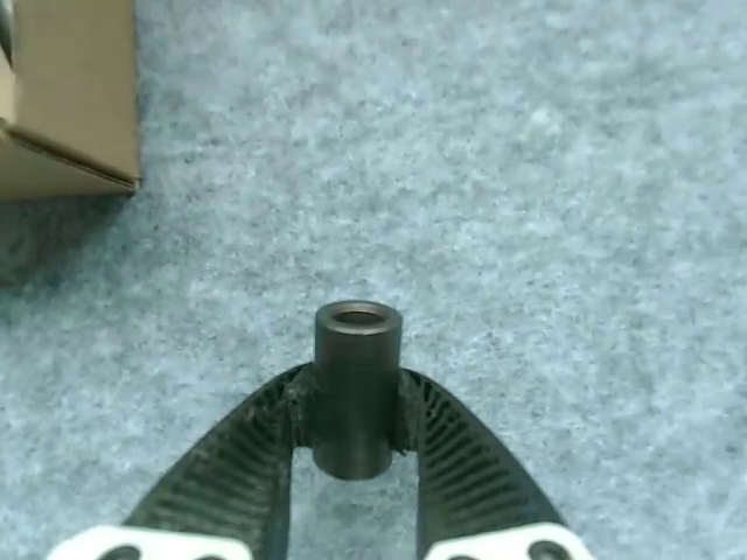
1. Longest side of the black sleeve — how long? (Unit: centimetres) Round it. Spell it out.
four centimetres
